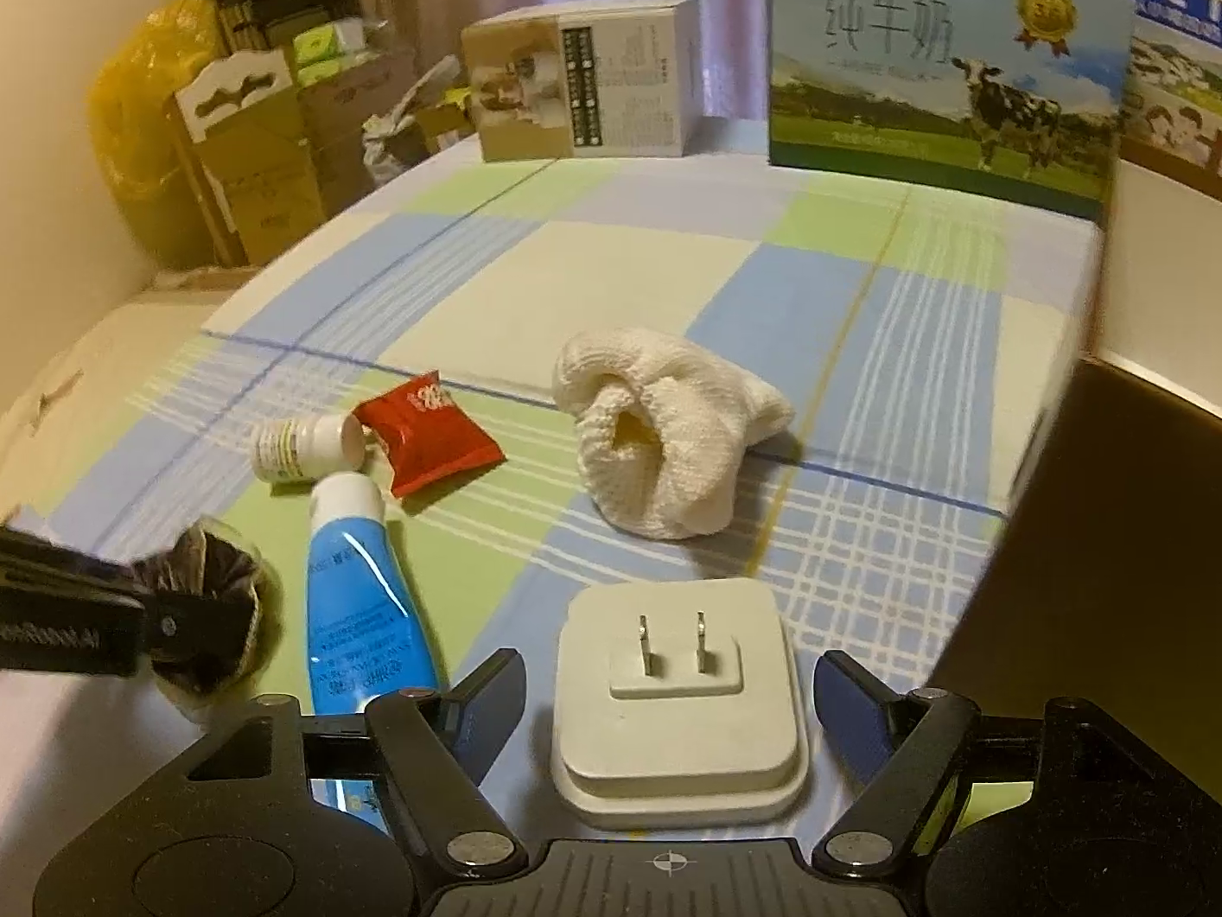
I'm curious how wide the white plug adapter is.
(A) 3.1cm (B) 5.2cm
(B)
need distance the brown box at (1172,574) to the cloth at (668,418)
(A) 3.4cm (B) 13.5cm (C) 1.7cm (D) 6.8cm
(B)
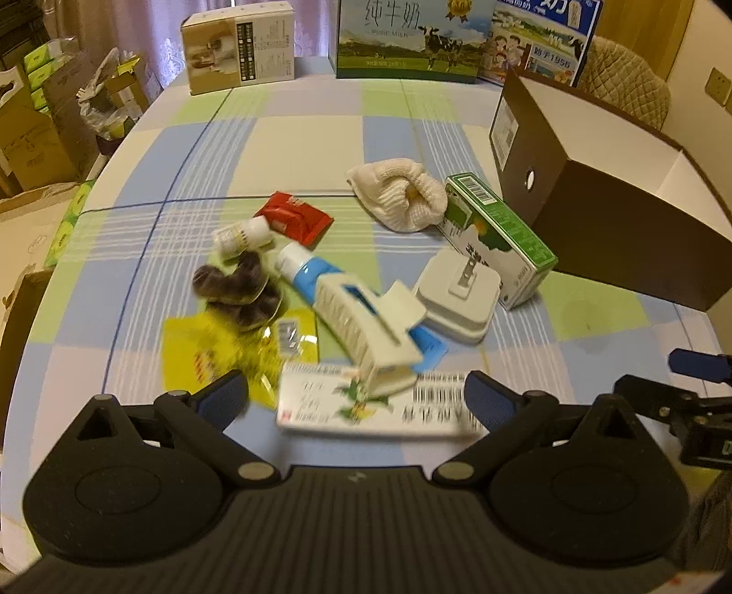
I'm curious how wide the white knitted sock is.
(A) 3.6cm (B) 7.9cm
(B)
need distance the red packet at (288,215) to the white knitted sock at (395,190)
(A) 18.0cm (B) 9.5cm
(B)
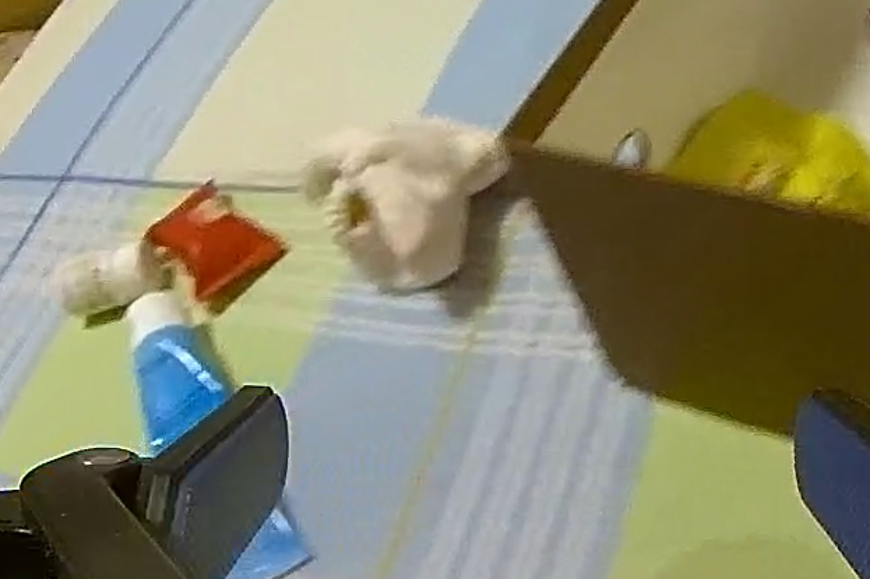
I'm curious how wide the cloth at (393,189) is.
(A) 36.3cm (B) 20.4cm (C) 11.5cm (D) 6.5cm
(D)
